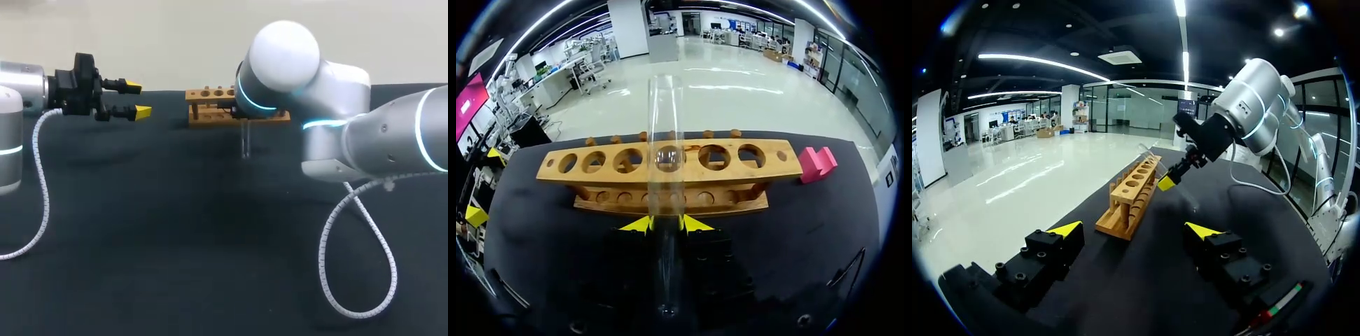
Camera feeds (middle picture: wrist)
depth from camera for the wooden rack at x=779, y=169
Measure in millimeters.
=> 85mm, roughly.
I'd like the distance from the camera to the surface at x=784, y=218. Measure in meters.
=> 0.133m from the camera.
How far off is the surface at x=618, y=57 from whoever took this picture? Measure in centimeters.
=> It's roughly 366.0cm from the lens.
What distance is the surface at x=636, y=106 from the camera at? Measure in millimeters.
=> The depth is 1763mm.
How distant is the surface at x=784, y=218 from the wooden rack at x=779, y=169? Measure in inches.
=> They're about 4.0in apart.
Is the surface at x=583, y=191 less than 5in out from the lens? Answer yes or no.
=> No.
